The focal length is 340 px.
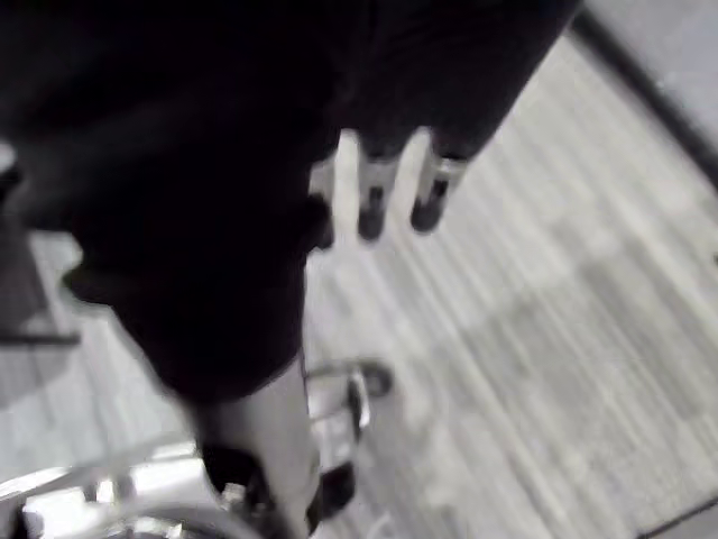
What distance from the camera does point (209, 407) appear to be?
10.4cm

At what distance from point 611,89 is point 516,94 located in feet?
2.363

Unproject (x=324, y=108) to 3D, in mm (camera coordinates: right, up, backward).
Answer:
(-4, 30, -59)

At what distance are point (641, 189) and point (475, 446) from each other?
511mm

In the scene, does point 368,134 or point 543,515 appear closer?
point 368,134

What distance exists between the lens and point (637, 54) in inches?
20.91

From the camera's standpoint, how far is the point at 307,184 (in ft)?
0.232

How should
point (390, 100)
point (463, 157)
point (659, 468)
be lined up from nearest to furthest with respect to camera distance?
point (390, 100)
point (463, 157)
point (659, 468)

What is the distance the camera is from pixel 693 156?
1.755 feet

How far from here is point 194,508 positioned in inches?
7.32

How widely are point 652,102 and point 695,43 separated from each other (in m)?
0.110

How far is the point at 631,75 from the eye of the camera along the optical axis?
55.7 cm

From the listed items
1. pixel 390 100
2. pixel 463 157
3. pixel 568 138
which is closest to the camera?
pixel 390 100

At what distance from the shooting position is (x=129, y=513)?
190mm

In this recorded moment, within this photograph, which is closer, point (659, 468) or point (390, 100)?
point (390, 100)

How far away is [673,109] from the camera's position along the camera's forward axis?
52.7 cm

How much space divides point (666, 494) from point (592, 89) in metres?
0.674

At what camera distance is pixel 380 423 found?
587 mm

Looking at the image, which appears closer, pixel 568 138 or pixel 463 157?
pixel 463 157

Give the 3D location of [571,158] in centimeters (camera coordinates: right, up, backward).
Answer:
(39.0, 21.6, -59.6)

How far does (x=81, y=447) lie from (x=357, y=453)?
55.3 cm

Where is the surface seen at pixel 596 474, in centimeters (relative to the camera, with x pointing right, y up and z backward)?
(38.2, -29.5, -52.2)

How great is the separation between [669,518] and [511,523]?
23.0 centimetres
